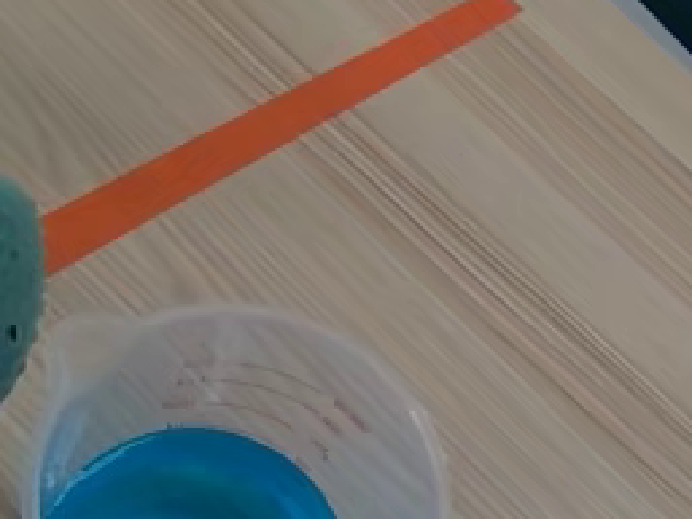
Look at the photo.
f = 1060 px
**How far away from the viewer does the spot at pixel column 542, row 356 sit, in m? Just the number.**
0.404

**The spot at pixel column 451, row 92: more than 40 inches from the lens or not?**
no

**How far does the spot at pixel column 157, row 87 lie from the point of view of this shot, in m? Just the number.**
0.420

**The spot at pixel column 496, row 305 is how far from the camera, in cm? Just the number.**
41.1

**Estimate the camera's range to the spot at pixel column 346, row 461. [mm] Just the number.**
292

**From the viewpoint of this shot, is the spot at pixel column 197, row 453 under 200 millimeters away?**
no

